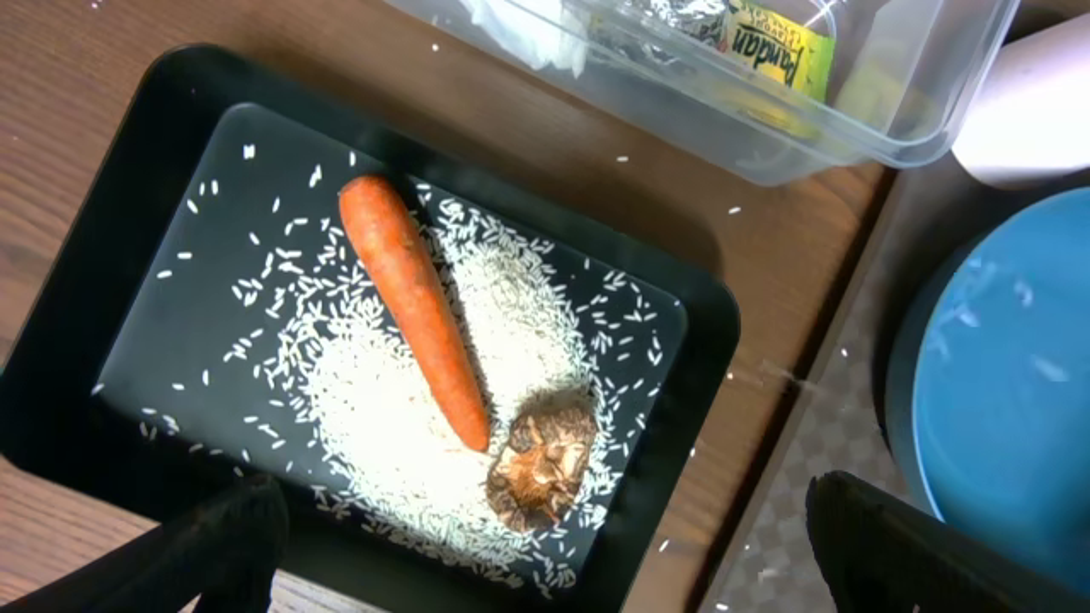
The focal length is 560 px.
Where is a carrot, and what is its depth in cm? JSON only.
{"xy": [377, 220], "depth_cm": 24.0}
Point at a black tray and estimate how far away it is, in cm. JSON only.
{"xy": [210, 101], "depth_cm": 25.2}
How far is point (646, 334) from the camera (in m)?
0.28
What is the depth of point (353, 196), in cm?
24.0
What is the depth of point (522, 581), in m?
0.27
